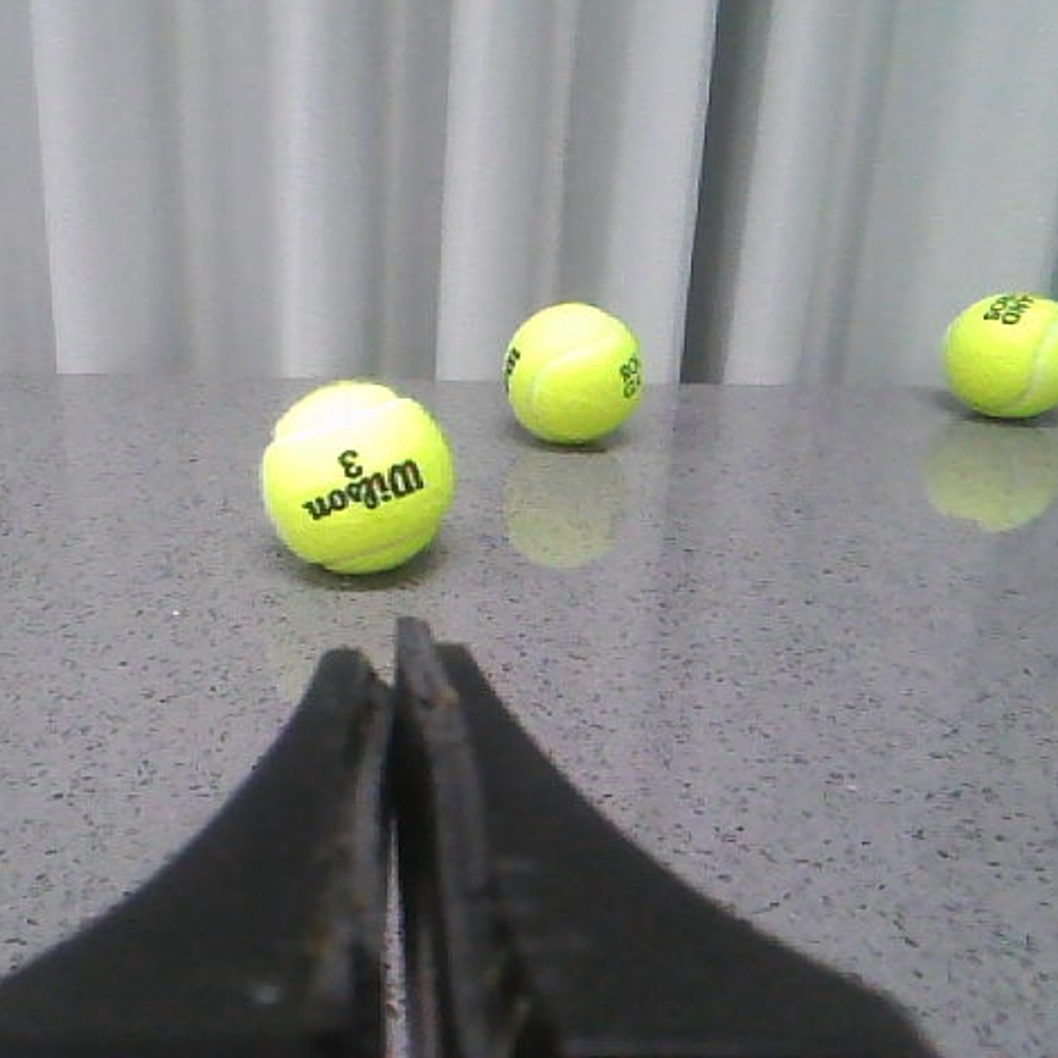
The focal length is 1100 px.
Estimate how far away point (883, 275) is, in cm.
67.9
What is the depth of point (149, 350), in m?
0.681
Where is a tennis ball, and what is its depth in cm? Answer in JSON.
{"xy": [354, 460], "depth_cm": 36.6}
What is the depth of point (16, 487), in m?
0.480
